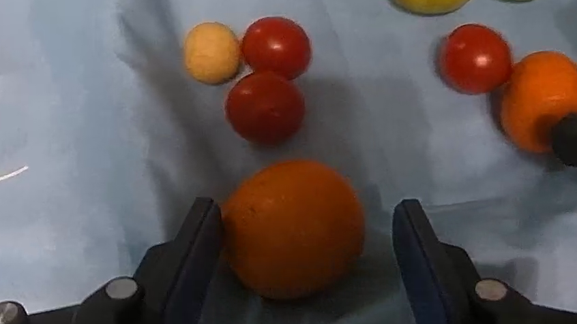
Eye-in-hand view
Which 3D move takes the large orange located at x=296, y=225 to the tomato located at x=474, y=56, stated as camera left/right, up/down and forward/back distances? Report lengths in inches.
2.8 inches to the right, then 1.9 inches up, then 2.5 inches forward

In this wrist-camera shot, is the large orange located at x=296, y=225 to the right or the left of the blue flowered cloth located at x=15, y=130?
right

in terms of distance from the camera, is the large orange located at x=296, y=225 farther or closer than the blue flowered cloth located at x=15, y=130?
closer

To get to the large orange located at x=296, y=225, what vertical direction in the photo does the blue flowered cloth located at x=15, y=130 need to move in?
down

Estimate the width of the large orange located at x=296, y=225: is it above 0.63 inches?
yes

